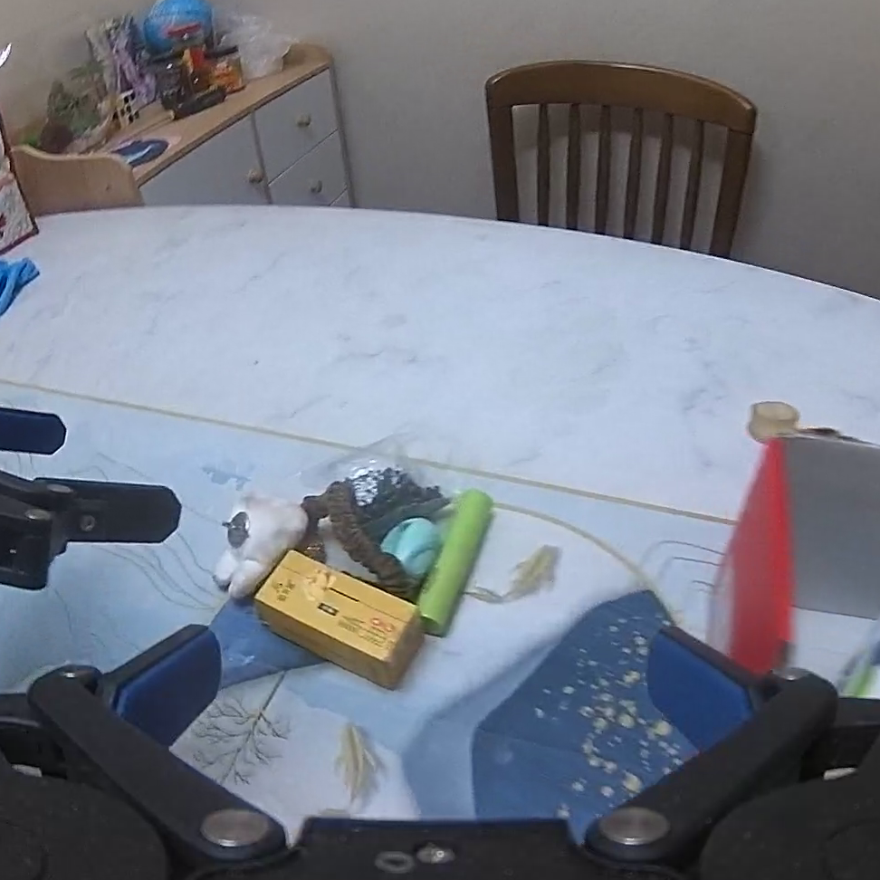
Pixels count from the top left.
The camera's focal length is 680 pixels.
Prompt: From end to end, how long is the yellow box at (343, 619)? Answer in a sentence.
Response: From one end to the other, the yellow box at (343, 619) is roughly 3.0 in.

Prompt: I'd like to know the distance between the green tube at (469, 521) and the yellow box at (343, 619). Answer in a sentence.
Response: As the crow flies, the green tube at (469, 521) to the yellow box at (343, 619) is 3.4 in.

